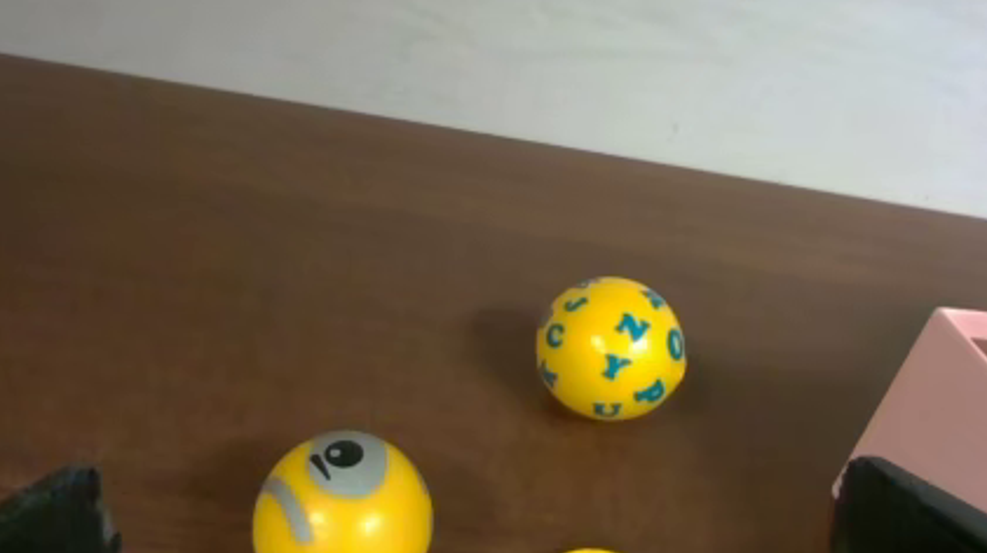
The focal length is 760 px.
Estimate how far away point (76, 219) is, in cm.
43.1
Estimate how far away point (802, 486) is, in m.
0.34
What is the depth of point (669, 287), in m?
0.47
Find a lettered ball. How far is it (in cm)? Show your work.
Pixel: (610, 340)
Edges: (537, 358), (684, 339)
Apparent size = sqrt((684 - 537)^2 + (358 - 339)^2) = 148 px
Real size: about 6.4 cm
Distance = focal length * real size / apparent size = 760 * 6.4 / 148 = 32.9 cm
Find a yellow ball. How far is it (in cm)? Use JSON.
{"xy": [345, 500], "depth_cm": 22.7}
